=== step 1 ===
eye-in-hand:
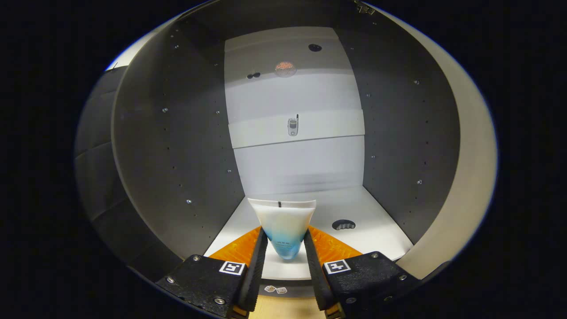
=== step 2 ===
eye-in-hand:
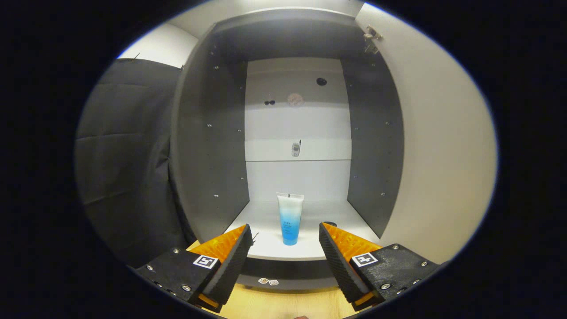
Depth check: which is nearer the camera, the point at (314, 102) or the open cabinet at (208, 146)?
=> the open cabinet at (208, 146)
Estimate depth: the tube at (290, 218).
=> 24.1 cm
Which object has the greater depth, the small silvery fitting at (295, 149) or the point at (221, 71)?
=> the small silvery fitting at (295, 149)
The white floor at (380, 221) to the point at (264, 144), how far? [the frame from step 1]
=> 36.7 cm
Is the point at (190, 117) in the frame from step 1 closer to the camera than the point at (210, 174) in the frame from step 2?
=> yep
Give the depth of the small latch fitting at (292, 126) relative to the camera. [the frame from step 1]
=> 37.2 cm
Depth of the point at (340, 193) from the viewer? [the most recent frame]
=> 51.9 cm
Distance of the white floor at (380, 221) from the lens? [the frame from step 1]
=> 23.9 cm
